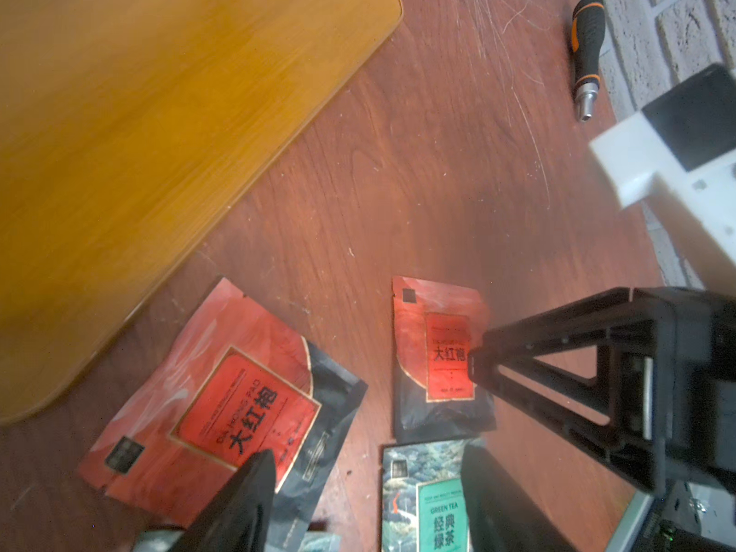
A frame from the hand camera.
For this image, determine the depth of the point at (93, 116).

I'd say 11.7 centimetres.

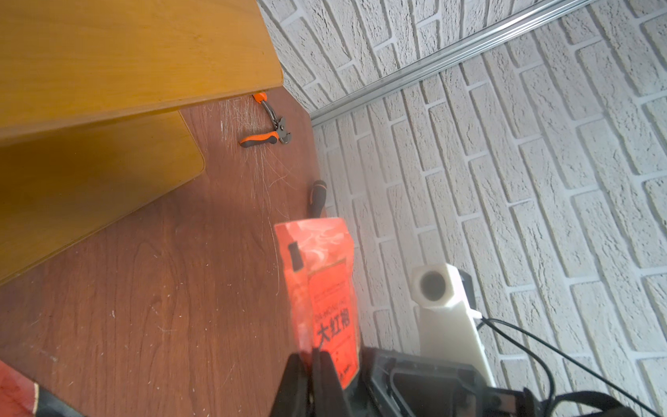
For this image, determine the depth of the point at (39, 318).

I'd say 15.9 centimetres.

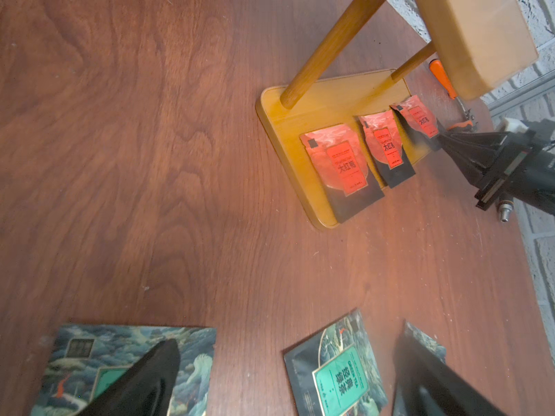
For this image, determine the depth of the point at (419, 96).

I'd say 41.6 centimetres.

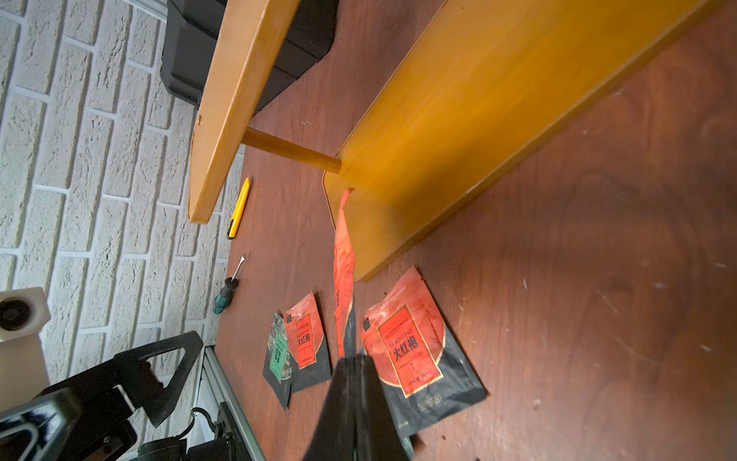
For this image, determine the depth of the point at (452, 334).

I'd say 17.1 centimetres.

